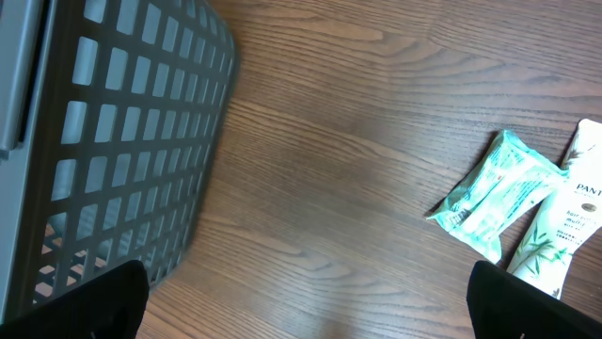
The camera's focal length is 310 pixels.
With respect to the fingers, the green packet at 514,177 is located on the right.
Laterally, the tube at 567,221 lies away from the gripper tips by 25.5 cm right.
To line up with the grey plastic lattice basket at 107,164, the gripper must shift left.
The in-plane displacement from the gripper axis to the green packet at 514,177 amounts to 21.5 cm right and 6.8 cm down.
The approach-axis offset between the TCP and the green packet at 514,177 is 20.1 cm.
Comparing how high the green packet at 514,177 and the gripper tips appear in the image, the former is higher.
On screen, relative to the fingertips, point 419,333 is lower.
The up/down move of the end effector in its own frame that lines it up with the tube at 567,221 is 10.0 cm down.
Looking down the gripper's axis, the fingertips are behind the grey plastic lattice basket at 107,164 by 12.3 cm.
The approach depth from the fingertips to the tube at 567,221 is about 16.9 cm.
